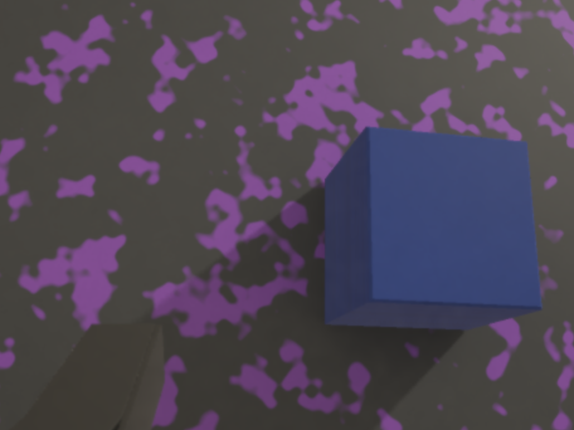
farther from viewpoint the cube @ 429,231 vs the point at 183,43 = The point at 183,43.
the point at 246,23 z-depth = 6.4 inches.
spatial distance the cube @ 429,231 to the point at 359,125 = 1.8 inches.
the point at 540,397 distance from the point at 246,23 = 4.0 inches.
